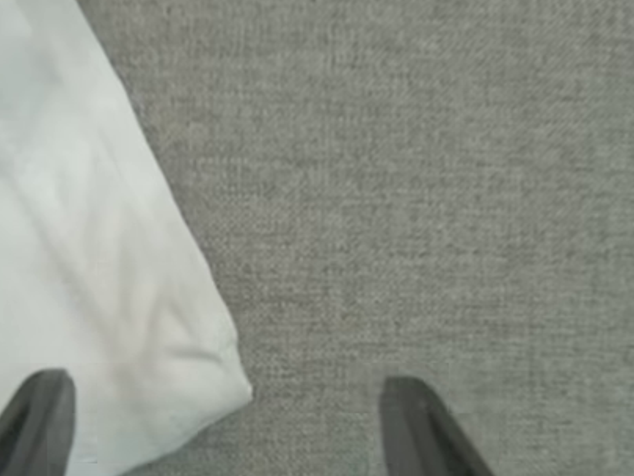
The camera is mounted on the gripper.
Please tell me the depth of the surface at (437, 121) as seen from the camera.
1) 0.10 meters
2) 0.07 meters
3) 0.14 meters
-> 3
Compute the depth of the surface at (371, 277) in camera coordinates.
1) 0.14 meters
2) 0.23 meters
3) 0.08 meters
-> 1
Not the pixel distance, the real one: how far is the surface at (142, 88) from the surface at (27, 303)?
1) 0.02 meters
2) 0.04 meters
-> 2
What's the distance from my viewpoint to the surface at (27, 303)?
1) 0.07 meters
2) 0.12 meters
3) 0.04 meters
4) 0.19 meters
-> 2
